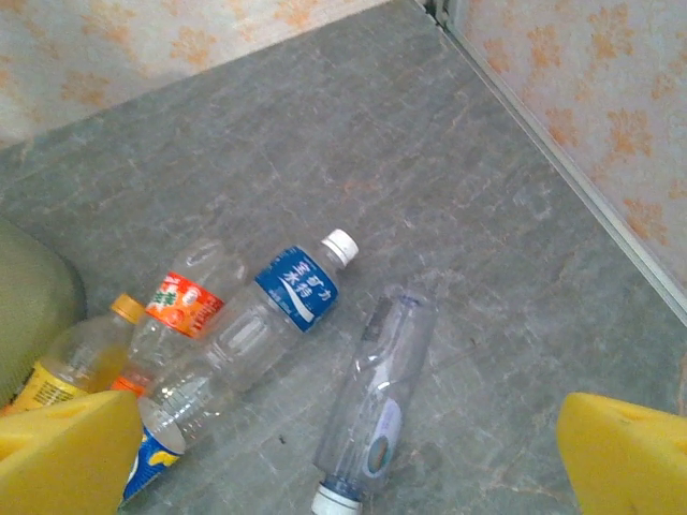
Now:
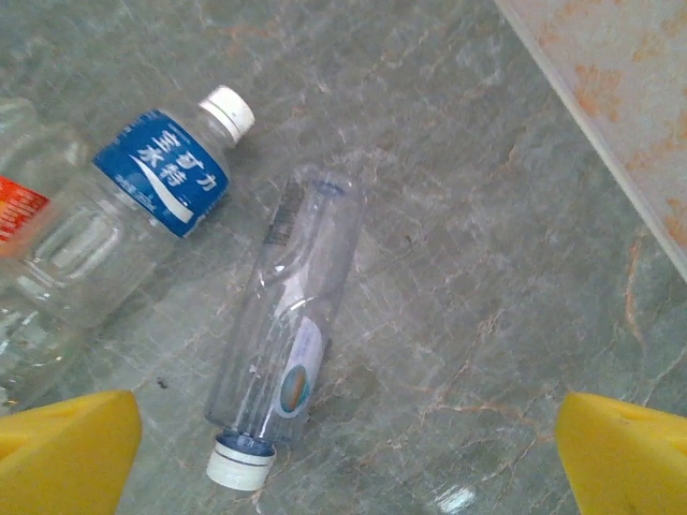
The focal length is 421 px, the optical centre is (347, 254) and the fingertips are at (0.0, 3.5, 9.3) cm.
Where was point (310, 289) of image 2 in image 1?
[393, 375]
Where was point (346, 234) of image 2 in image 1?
[422, 334]
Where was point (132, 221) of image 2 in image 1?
[275, 320]
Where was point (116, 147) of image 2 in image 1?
[270, 271]
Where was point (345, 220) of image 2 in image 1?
[422, 324]
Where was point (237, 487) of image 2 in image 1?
out of view
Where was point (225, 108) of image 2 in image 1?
[339, 245]
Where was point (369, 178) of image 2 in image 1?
[442, 292]
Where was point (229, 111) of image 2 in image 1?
[342, 246]
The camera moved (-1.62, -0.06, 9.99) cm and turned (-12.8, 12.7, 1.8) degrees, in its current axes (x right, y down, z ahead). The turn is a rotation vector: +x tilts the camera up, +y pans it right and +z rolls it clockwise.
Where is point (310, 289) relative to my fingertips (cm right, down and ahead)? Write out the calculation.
Match in image 1: (393, 375)
Lens distortion: small, but the parallax is too slight for a reliable depth
Depth by eye ~ 25.2 cm
Right of the camera = (x - centre x) * depth / focal length = (310 - 347) * 25.2 / 421 = -2.2 cm
Down from the camera = (y - centre y) * depth / focal length = (289 - 254) * 25.2 / 421 = 2.1 cm
Offset = (right, down, depth) - fingertips = (-2.2, 2.1, 25.2) - (0.0, 3.5, 9.3) = (-2.2, -1.4, 15.9) cm
Would closing now pinch that exact spot? no
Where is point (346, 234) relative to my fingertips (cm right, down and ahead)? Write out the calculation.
Match in image 1: (422, 334)
Lens distortion: small
Corrected for the turn = (422, 334) rotated by (12.8, -12.7, -1.8) degrees = (328, 237)
Parallax in x = 328 - 346 = -18 px
Pixels from centre = 328 - 347 = -19 px
Depth = (focal length * move right - pixels from centre * move ahead) / parallax = (421 * (-1.62) - (-19) * 9.99) / (-18) = (-682.02 - (-189.81)) / (-18) = -492.21 / (-18) = 27.3 cm
Right of the camera = (x - centre x) * depth / focal length = (346 - 347) * 27.3 / 421 = -0.1 cm
Down from the camera = (y - centre y) * depth / focal length = (234 - 254) * 27.3 / 421 = -1.3 cm
Offset = (right, down, depth) - fingertips = (-0.1, -1.3, 27.3) - (0.0, 3.5, 9.3) = (-0.1, -4.8, 18.0) cm
Would closing now pinch that exact spot? no
